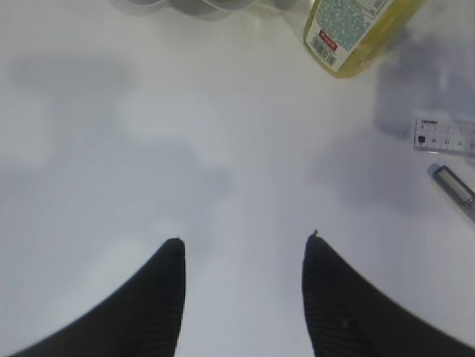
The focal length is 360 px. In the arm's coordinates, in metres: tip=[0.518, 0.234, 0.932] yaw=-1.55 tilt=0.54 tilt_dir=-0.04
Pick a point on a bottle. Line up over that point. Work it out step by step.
Bottle: pixel (346, 33)
Where the gripper would land: (233, 244)
Error right in the image ~ 0.074 m
Error up in the image ~ 0.142 m
Image right, in the arm's axes = (cos(yaw), sin(yaw)) = (cos(-1.55), sin(-1.55)) = (0.021, -1.000)
Image up, in the arm's axes = (-sin(yaw), cos(yaw)) = (1.000, 0.021)
Move = error right * image right + error up * image up = 0.074 * (0.021, -1.000) + 0.142 * (1.000, 0.021) = (0.144, -0.071) m
Goal = tip + move = (0.518, 0.234) + (0.144, -0.071) = (0.662, 0.163) m
Distance to move = sqrt(0.144**2 + (-0.071)**2) = 0.161 m
Lined up to begin with (within 0.02 m)? 0.161 >= 0.02, so no
